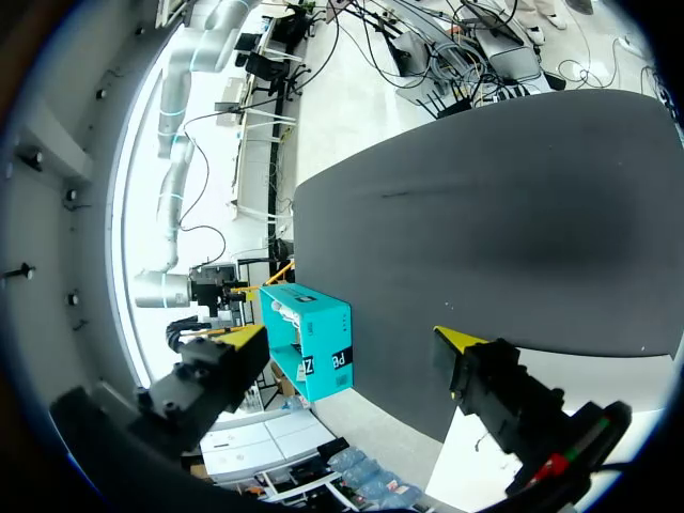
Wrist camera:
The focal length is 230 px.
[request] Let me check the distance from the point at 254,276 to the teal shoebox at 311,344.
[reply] 295.0 centimeters
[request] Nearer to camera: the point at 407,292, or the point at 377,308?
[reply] the point at 407,292
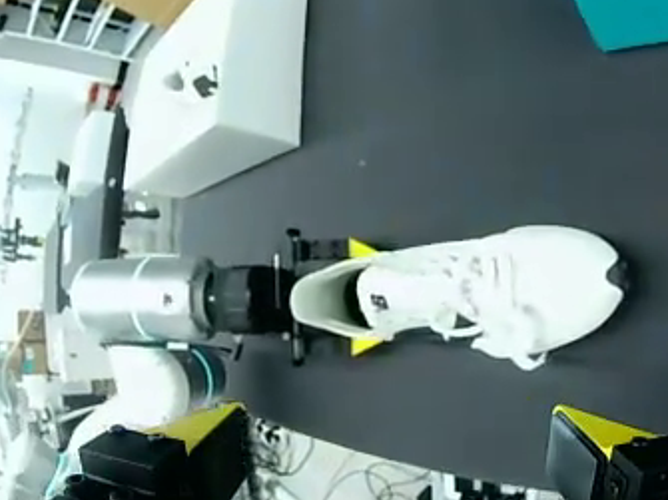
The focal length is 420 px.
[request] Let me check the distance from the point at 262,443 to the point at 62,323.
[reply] 239.6 centimeters
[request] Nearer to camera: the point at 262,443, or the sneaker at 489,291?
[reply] the sneaker at 489,291
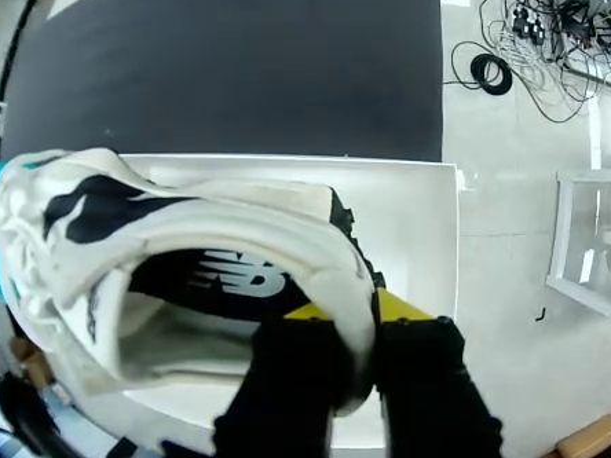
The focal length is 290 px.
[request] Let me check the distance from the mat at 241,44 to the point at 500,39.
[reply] 123.2 centimeters
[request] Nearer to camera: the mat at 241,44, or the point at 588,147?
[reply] the mat at 241,44
